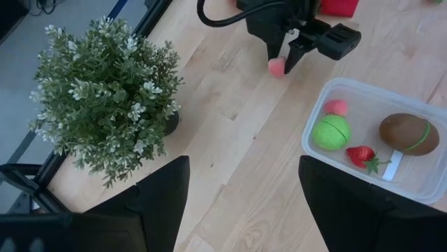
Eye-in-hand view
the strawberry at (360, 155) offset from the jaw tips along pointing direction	18.5 centimeters
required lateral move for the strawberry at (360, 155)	right
